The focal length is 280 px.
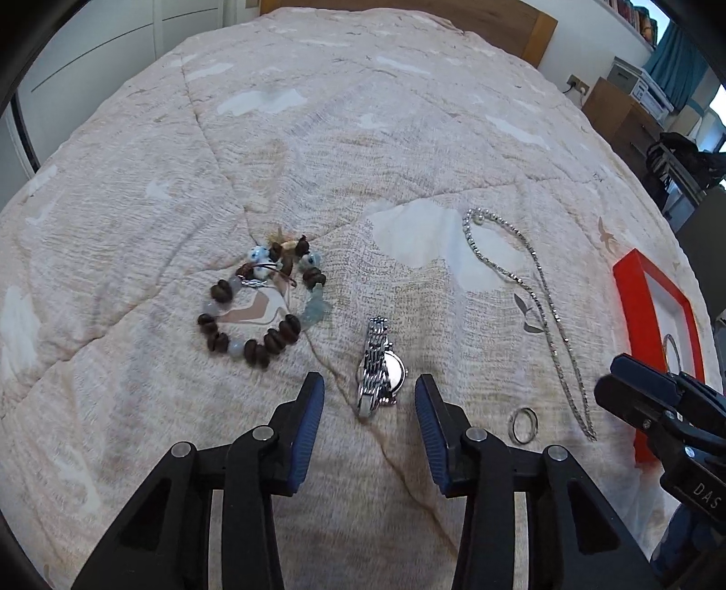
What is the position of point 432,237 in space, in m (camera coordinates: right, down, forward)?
(0.039, -0.044, 0.165)

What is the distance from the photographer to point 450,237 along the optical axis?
0.551 ft

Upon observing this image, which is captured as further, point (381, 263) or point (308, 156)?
point (308, 156)

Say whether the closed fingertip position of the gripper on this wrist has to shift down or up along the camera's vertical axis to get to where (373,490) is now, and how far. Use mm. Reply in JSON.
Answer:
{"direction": "down", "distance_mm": 46}

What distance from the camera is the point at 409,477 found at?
109mm

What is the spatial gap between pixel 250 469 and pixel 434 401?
0.067m

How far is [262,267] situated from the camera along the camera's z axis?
0.134 meters

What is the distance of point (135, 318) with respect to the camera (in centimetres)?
10.7

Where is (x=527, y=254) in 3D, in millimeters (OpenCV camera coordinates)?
(114, -39, 177)

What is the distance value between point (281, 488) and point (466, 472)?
5.2 centimetres

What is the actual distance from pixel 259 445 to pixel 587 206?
0.406 m

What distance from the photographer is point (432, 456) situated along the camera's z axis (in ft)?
0.263

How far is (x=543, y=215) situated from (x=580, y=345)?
12.7 cm

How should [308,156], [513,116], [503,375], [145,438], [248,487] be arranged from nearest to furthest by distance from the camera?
[248,487] < [145,438] < [503,375] < [308,156] < [513,116]

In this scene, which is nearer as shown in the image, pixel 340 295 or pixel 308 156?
pixel 340 295

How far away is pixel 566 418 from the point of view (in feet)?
0.422

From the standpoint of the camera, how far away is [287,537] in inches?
3.57

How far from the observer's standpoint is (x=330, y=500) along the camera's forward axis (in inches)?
3.99

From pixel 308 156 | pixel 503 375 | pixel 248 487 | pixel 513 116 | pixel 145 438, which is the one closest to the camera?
pixel 248 487

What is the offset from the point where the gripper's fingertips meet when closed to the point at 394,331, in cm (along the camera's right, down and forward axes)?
(1.2, -2.4, 0.4)

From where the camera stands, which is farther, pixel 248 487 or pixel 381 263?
pixel 381 263

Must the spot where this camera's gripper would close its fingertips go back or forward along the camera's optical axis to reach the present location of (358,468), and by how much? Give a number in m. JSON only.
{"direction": "back", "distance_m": 0.022}

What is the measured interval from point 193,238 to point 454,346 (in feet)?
0.510

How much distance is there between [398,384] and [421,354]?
0.019 meters

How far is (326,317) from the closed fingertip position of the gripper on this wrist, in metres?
0.037

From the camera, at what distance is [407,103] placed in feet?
0.888

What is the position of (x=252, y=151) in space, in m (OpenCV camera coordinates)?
(-0.092, -0.123, 0.180)
